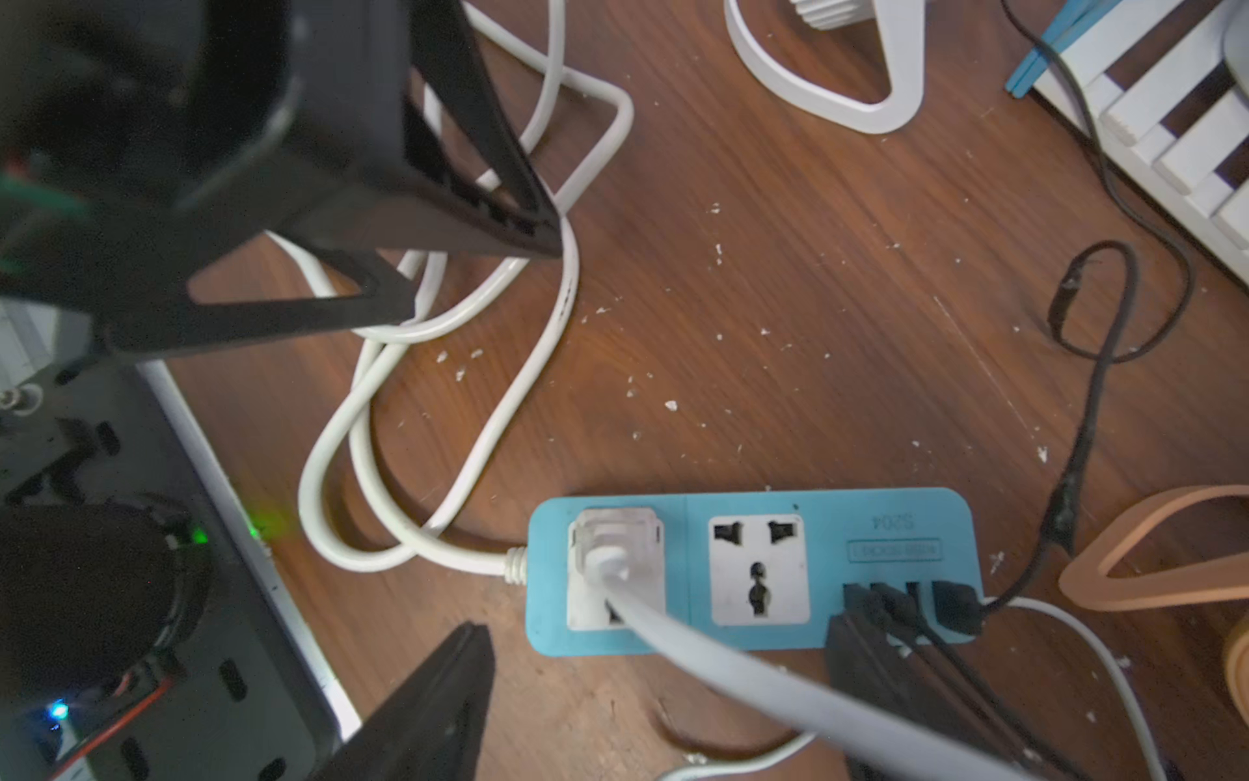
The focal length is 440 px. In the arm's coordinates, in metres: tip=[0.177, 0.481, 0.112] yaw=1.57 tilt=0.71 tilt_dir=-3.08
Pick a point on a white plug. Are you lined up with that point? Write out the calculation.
White plug: pixel (626, 530)
Spot straight below the gripper: (645, 598)
Gap right in the image ≈ -0.006 m
Gap up in the image ≈ 0.020 m
Image right, in the arm's axes = (cos(yaw), sin(yaw)) = (cos(1.57), sin(1.57)) = (0.001, 1.000)
Image up, in the arm's axes = (-sin(yaw), cos(yaw)) = (-1.000, 0.001)
Move = gap right × image right + gap up × image up = -0.006 × (0.001, 1.000) + 0.020 × (-1.000, 0.001) = (-0.020, -0.006) m
Goal = tip + move = (0.177, 0.481) + (-0.020, -0.006) = (0.157, 0.475) m
Length of the move = √((-0.020)² + (-0.006)²) = 0.021 m
Lined up (within 0.02 m)? 0.021 ≥ 0.02, so no
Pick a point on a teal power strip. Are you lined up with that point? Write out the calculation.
Teal power strip: pixel (891, 535)
Spot straight below the gripper: (645, 598)
Gap right in the image ≈ 0.084 m
Gap up in the image ≈ 0.018 m
Image right, in the arm's axes = (cos(yaw), sin(yaw)) = (cos(1.57), sin(1.57)) = (0.001, 1.000)
Image up, in the arm's axes = (-sin(yaw), cos(yaw)) = (-1.000, 0.001)
Move = gap right × image right + gap up × image up = 0.084 × (0.001, 1.000) + 0.018 × (-1.000, 0.001) = (-0.018, 0.084) m
Goal = tip + move = (0.177, 0.481) + (-0.018, 0.084) = (0.159, 0.565) m
Length of the move = √((-0.018)² + 0.084²) = 0.086 m
Lined up (within 0.02 m)? 0.086 ≥ 0.02, so no
